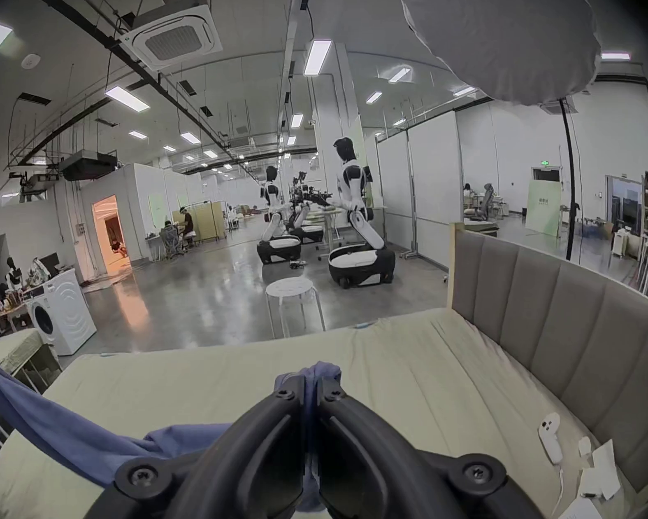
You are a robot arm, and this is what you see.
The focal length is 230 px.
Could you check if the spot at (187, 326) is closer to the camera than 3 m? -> Yep.
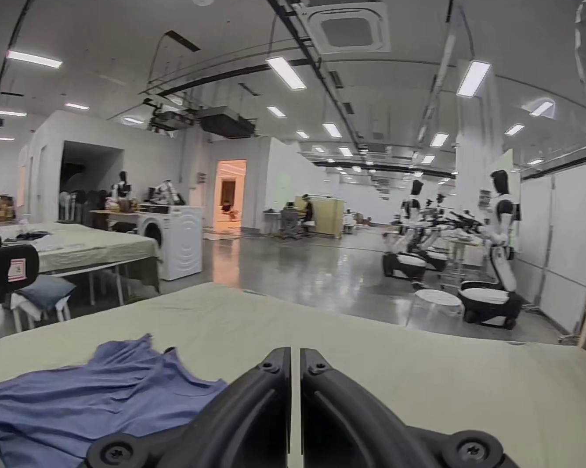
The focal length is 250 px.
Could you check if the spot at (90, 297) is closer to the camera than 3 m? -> Yep.
